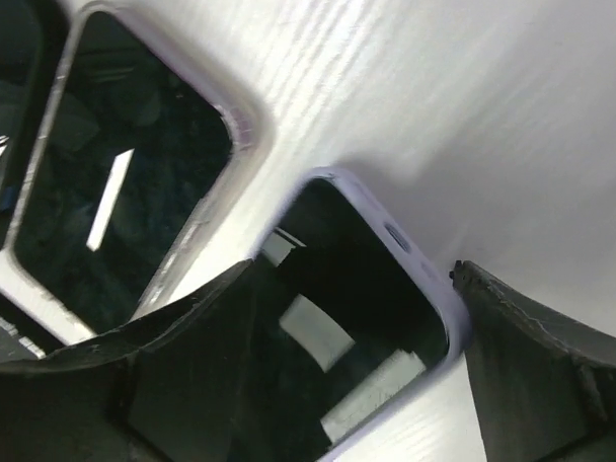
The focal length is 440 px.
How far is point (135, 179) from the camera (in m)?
0.168
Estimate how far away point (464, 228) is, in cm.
14.4
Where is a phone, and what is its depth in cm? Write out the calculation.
Location: (360, 335)
Edge pixels: (255, 261), (389, 415)
Apparent span = sqrt((389 - 255)^2 + (415 - 261)^2) = 204 px
Real span: about 6.9 cm
Distance = focal length * real span / apparent span = 440 * 6.9 / 204 = 14.9 cm
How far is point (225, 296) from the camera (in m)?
0.114
